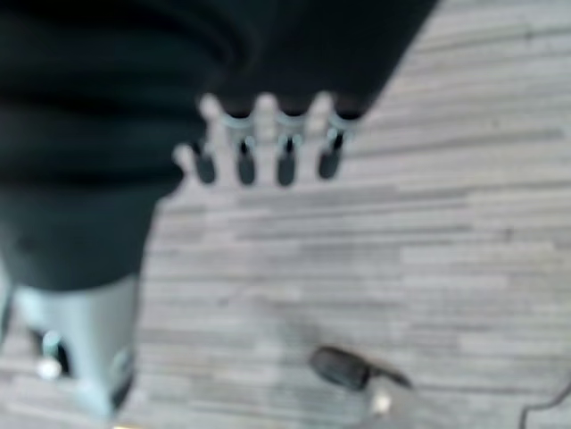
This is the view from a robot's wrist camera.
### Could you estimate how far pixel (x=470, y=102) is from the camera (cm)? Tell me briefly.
About 62.6 cm from the camera.

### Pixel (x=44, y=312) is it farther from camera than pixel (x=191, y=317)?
no

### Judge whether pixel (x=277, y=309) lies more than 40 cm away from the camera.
yes

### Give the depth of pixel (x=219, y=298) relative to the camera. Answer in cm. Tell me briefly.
63.6 cm or so.

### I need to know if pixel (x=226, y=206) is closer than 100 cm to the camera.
yes

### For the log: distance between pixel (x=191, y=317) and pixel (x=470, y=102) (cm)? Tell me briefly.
78.7 cm or so.

